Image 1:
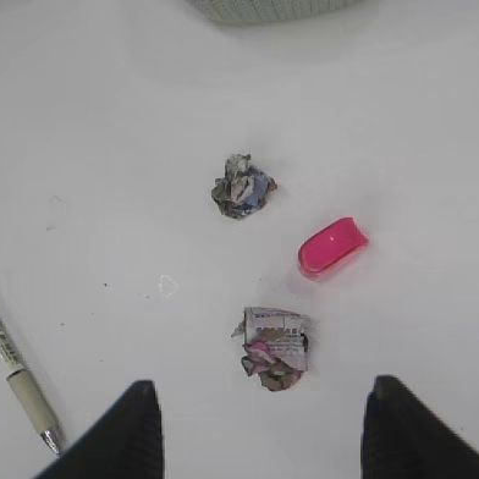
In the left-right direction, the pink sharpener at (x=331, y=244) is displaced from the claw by 4.2 centimetres right.
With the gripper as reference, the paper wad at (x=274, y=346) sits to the right.
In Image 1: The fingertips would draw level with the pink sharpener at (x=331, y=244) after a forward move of 18.8 centimetres.
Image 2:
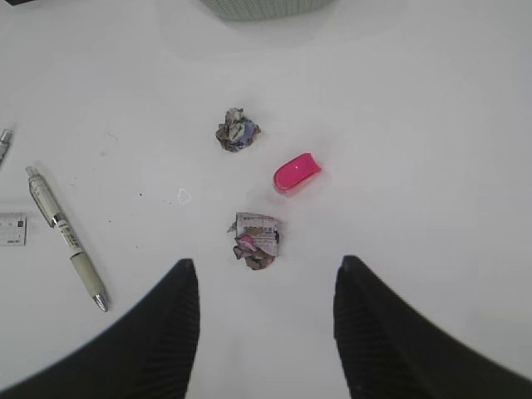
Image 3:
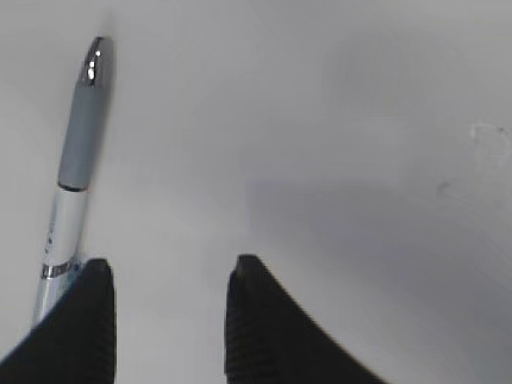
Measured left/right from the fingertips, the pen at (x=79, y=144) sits 2.9 centimetres left.
